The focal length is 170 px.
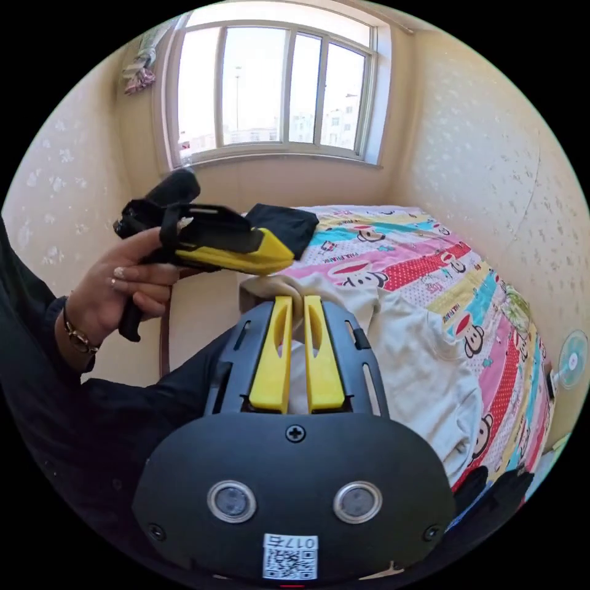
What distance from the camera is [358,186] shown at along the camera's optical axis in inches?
57.79

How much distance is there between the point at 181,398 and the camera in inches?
12.74

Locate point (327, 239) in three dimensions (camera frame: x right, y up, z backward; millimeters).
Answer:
(152, 296, -813)

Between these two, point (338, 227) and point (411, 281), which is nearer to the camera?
point (411, 281)

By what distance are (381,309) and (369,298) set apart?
0.310ft

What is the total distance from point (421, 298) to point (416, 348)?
24.7 centimetres

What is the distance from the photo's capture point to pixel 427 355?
42.3cm

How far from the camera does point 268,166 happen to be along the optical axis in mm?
1149

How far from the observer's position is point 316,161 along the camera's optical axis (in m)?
1.220

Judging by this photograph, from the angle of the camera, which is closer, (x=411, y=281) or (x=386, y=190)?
(x=411, y=281)

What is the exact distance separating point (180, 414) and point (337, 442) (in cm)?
44.6

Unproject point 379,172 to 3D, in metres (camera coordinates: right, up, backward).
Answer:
(0.885, 1.357, -1.418)

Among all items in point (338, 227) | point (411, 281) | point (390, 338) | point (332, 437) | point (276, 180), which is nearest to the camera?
point (332, 437)

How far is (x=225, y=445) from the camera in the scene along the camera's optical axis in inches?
1.56

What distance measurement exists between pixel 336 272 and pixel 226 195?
115.9cm

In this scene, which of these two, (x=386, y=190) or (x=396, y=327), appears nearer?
(x=396, y=327)

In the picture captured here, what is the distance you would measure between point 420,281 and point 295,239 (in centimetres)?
59.7

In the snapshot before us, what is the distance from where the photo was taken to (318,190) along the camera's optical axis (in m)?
1.392

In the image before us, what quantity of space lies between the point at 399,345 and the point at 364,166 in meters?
1.752

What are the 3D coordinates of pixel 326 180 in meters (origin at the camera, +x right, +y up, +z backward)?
(0.278, 1.097, -1.353)

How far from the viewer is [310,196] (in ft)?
4.615

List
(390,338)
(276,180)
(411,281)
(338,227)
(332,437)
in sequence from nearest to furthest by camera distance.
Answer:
1. (332,437)
2. (390,338)
3. (411,281)
4. (338,227)
5. (276,180)

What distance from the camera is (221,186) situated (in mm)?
1128
